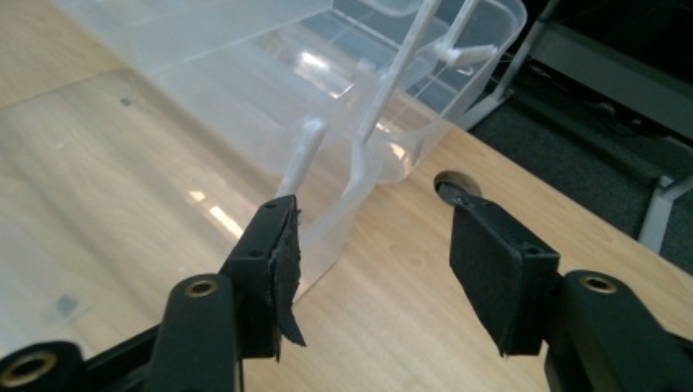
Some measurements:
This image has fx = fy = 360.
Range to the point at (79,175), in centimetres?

28 cm.

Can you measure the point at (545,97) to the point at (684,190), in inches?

Around 27 in.

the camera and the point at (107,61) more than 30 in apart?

No

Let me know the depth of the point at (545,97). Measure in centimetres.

Close to 172 cm.

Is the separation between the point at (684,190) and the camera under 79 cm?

No

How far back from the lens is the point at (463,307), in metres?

The camera is 0.27 m from the point at (463,307).

